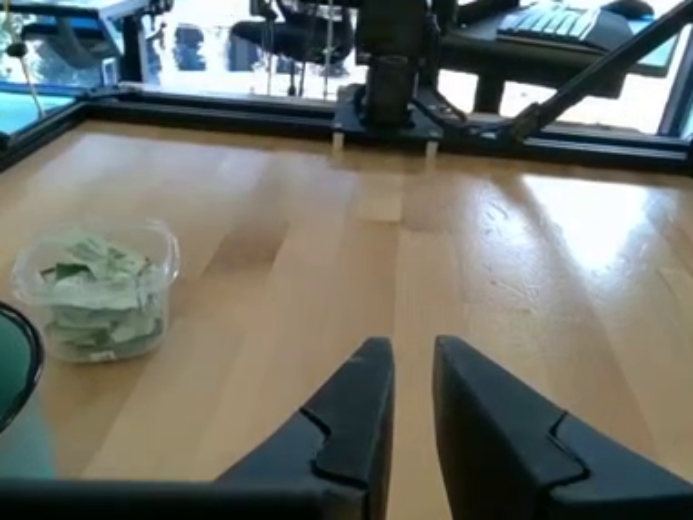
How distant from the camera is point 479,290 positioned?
422 mm

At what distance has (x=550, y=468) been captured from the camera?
2.37 inches

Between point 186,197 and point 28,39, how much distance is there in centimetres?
205.5

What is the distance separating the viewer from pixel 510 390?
80 mm

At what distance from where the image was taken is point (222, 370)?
32.9 centimetres

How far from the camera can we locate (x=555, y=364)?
35.8 centimetres

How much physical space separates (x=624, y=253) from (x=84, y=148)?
0.52m

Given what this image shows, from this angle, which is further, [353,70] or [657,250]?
[353,70]

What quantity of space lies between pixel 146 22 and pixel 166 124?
1.51 metres

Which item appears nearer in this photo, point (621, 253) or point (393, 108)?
point (621, 253)

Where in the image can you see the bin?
[95,297]

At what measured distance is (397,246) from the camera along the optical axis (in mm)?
467

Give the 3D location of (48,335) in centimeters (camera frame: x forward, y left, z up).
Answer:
(31.2, 16.0, -4.0)

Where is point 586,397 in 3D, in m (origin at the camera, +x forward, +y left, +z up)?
(0.335, -0.136, -0.078)

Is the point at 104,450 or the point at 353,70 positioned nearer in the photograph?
the point at 104,450

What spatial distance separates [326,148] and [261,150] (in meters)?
0.07

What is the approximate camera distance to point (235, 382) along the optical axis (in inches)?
12.66

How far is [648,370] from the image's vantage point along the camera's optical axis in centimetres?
36.1
